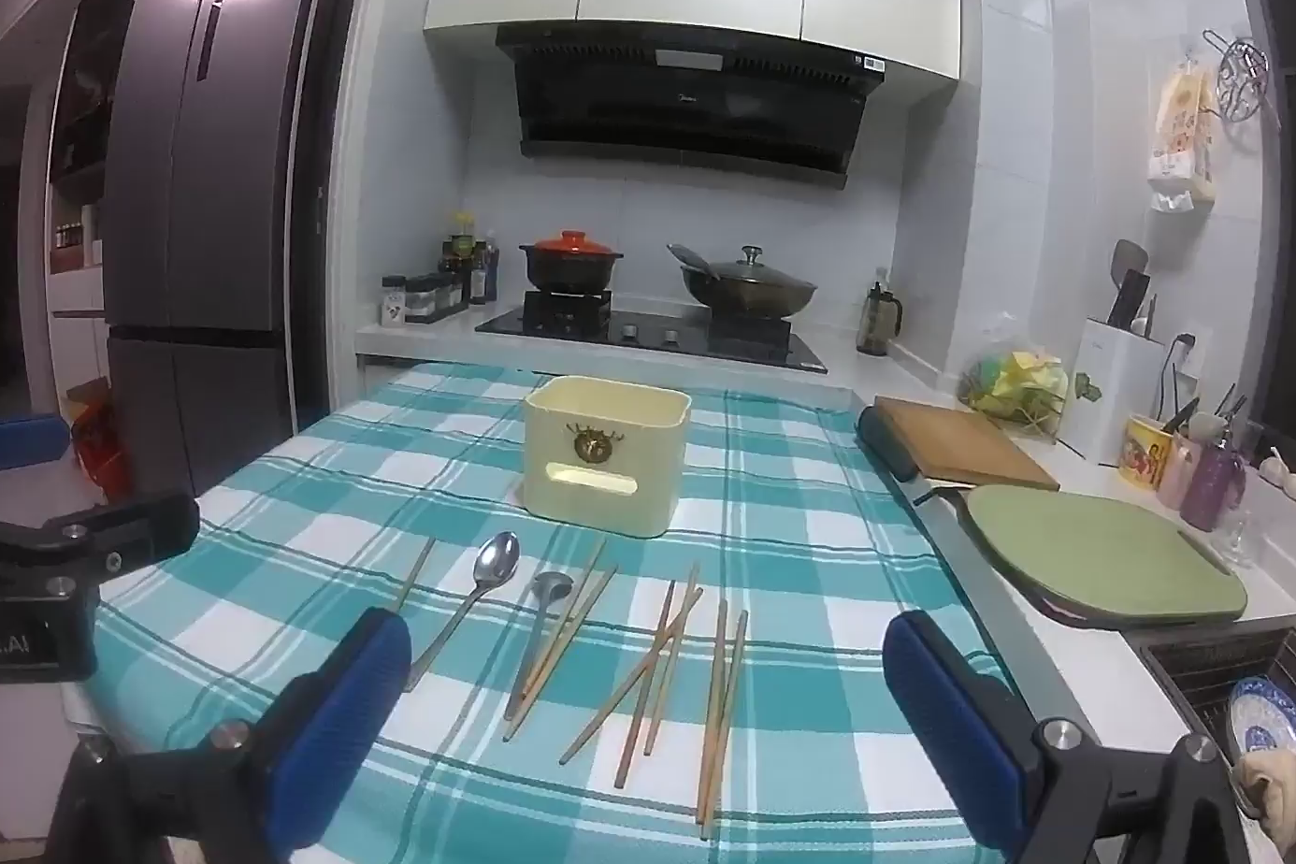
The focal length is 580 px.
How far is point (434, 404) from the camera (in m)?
0.887
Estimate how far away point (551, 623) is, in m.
0.444
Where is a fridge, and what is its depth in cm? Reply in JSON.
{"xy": [194, 218], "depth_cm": 98.6}
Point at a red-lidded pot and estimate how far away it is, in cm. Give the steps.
Position in the image: (572, 265)
Opposite edges: (527, 262), (614, 262)
Span in pixels = 614 - 527 = 87 px
True span: about 20.2 cm
Distance = focal length * true span / span in pixels = 580 * 20.2 / 87 = 134.7 cm
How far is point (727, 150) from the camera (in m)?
1.333
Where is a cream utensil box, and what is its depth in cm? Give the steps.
Position in the image: (604, 446)
Opposite edges: (524, 445), (683, 466)
Span in pixels = sqrt((683 - 524)^2 + (466 - 445)^2) = 160 px
True span: about 16.3 cm
Distance = focal length * true span / span in pixels = 580 * 16.3 / 160 = 59.1 cm
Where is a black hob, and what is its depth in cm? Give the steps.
Position in the image: (547, 315)
Opposite edges: (515, 308), (806, 344)
Span in pixels = sqrt((806 - 515)^2 + (344 - 308)^2) = 293 px
True span: about 70.9 cm
Distance = focal length * true span / span in pixels = 580 * 70.9 / 293 = 140.3 cm
